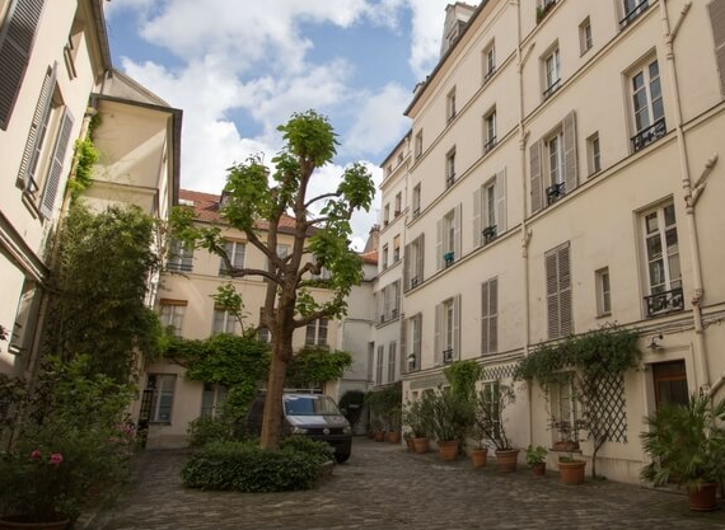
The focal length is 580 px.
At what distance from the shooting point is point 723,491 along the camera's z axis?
821cm

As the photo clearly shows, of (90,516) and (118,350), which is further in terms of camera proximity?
(118,350)

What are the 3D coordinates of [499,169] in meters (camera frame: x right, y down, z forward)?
(4.03, -2.81, 16.72)

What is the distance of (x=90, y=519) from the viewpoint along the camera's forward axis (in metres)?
7.31

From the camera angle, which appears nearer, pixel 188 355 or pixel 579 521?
pixel 579 521

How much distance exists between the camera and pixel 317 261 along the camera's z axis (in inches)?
438

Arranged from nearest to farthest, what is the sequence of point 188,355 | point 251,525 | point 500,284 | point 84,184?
point 251,525
point 84,184
point 500,284
point 188,355

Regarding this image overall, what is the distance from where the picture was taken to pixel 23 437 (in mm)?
5689

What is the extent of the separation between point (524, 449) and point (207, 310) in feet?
48.8

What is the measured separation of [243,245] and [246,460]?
662 inches

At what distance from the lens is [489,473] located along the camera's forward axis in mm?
12649

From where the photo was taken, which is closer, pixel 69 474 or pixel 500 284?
pixel 69 474

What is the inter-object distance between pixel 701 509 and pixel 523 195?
29.7ft

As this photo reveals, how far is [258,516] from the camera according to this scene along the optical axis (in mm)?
7547

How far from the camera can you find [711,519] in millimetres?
7144

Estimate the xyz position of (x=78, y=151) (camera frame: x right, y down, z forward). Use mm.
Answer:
(-5942, -2411, 12827)

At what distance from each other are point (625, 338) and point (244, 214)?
24.1 feet

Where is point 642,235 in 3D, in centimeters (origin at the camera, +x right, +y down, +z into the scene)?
(543, -56, 1082)

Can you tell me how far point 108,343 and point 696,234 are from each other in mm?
11579

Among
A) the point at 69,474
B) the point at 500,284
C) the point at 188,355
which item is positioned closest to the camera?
the point at 69,474

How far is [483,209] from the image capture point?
58.1 ft

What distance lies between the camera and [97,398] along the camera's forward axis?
23.1ft

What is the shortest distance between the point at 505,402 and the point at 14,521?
1150 cm
